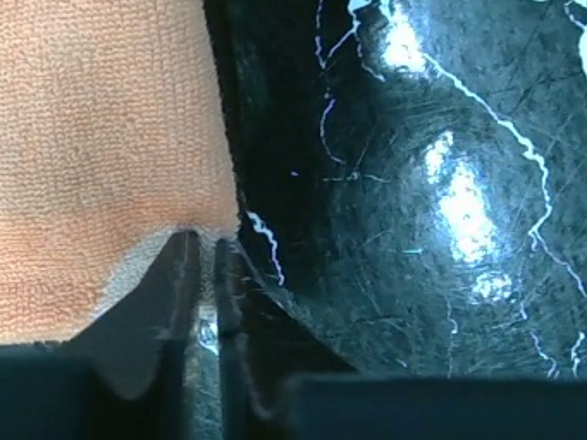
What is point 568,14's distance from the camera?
136mm

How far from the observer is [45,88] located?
0.427 ft

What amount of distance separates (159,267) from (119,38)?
0.05 metres

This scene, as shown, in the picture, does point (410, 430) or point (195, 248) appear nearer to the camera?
point (410, 430)

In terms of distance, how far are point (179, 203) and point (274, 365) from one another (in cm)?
6.6

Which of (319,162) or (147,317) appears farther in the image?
(319,162)

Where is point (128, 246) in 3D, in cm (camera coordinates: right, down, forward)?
(-3.6, 0.6, 14.4)

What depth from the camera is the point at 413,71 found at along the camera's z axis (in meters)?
0.14

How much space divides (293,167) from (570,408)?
0.376 ft

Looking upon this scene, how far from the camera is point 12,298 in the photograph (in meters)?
0.14

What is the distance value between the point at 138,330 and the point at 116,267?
0.183 ft

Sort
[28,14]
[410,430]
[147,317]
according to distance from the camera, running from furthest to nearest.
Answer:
1. [28,14]
2. [147,317]
3. [410,430]

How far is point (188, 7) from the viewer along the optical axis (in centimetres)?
12.9

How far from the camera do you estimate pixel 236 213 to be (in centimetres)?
14.7

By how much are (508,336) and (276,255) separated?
0.06 m

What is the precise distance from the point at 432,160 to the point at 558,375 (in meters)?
0.06

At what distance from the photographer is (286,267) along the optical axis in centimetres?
15.5

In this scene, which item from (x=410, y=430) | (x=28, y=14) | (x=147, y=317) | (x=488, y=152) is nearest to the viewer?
(x=410, y=430)

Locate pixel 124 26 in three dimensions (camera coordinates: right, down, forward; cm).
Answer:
(-3.3, -3.8, 12.7)

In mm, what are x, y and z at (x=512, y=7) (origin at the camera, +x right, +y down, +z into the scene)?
(43, -42, 136)

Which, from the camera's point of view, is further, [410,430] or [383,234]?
[383,234]

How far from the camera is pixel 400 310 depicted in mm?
158

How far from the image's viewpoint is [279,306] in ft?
0.34
